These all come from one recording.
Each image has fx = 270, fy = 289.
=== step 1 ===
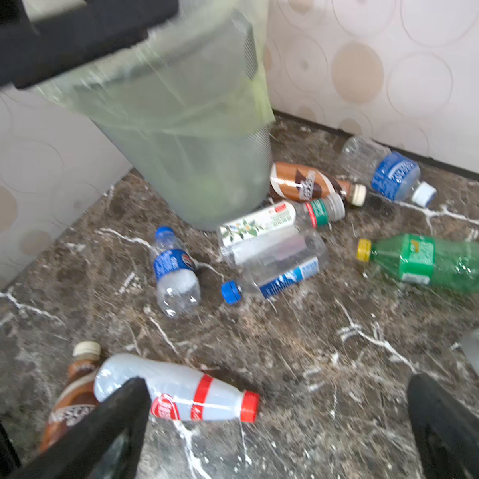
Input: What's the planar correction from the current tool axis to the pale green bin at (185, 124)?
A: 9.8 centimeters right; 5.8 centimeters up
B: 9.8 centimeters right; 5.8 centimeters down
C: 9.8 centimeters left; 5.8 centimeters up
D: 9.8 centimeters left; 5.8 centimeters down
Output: C
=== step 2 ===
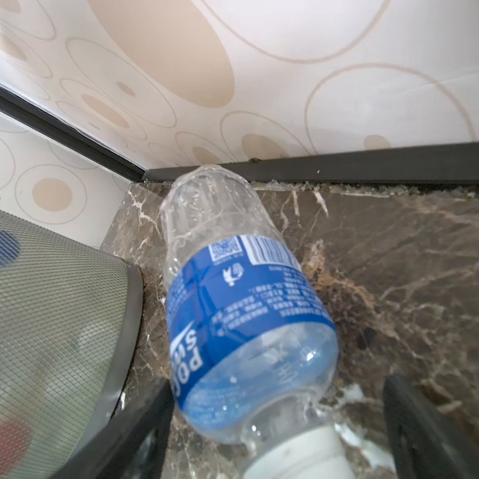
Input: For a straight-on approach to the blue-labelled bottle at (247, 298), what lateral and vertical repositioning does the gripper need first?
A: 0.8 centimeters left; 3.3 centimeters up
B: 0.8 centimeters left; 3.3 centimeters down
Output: A
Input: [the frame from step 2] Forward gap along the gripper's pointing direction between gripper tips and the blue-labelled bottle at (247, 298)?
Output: 0.6 centimeters
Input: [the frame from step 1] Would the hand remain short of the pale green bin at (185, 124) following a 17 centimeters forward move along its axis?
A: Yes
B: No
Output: A
